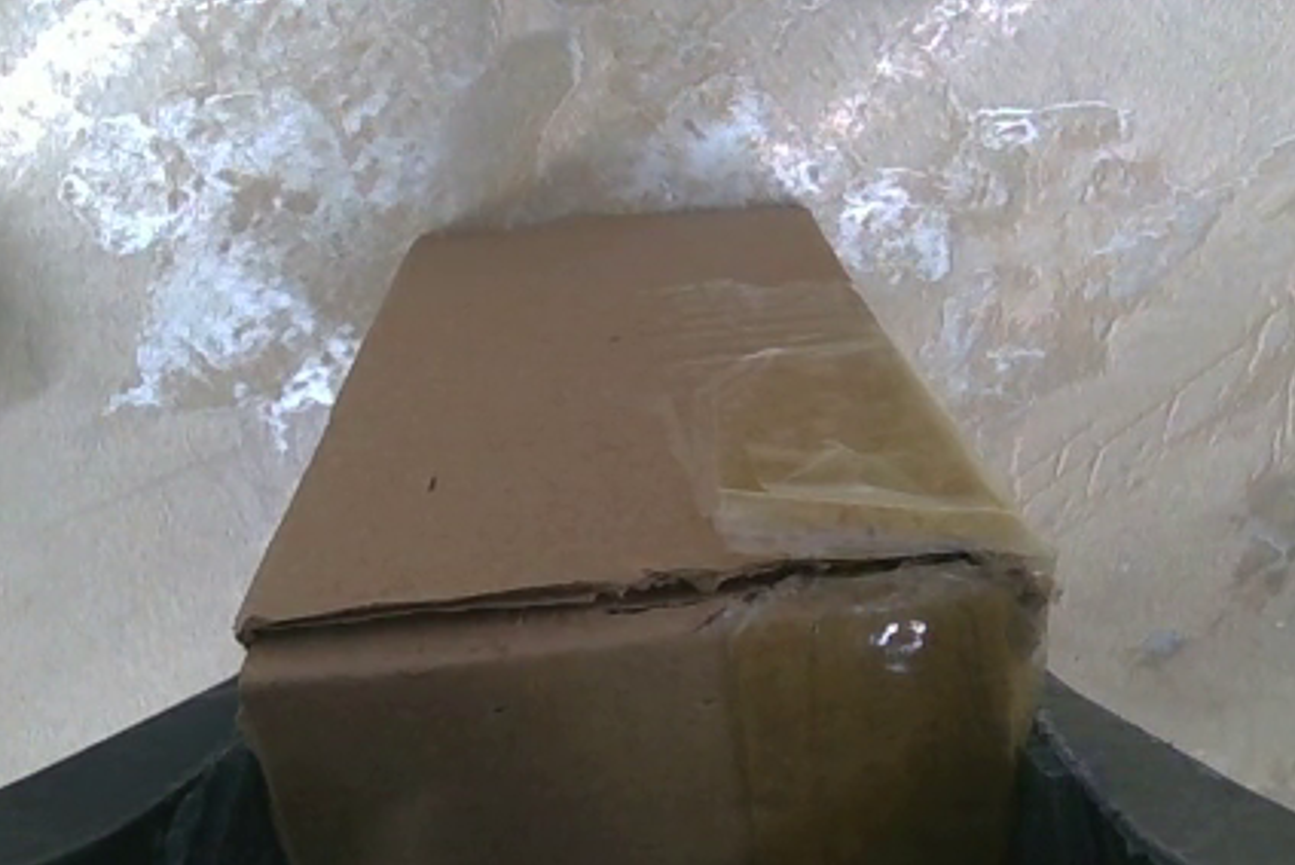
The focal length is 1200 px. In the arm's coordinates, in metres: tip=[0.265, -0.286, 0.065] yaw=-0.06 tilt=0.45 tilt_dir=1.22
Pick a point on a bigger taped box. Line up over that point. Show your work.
Bigger taped box: pixel (642, 628)
Spot straight below the gripper: (674, 606)
Gap right in the image ≈ -0.007 m
Gap up in the image ≈ 0.032 m
Image right, in the arm's axes = (cos(yaw), sin(yaw)) = (cos(-0.06), sin(-0.06)) = (0.998, -0.060)
Image up, in the arm's axes = (-sin(yaw), cos(yaw)) = (0.060, 0.998)
Move = gap right × image right + gap up × image up = -0.007 × (0.998, -0.060) + 0.032 × (0.060, 0.998) = (-0.005, 0.032) m
New position = tip + move = (0.265, -0.286) + (-0.005, 0.032) = (0.260, -0.254) m
Length of the move = √((-0.005)² + 0.032²) = 0.032 m
Lined up already (within 0.02 m)? 0.032 ≥ 0.02, so no
